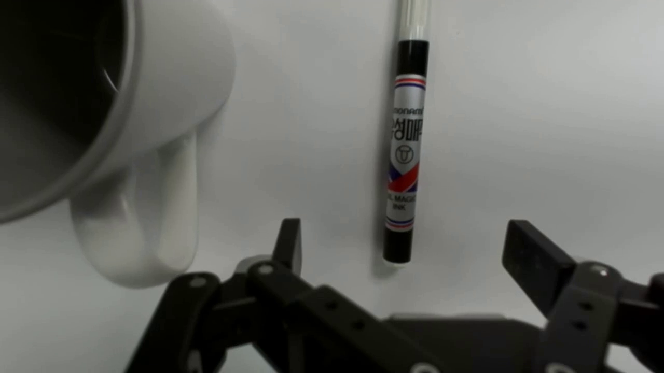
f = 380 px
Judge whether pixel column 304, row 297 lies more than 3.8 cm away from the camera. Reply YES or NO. YES
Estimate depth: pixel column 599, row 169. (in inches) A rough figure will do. 9 in
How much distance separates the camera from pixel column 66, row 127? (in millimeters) 149 mm
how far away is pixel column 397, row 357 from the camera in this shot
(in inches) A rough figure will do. 3 in
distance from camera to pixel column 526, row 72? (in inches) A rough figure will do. 8 in
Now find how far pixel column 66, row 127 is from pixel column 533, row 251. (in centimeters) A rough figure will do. 18 cm
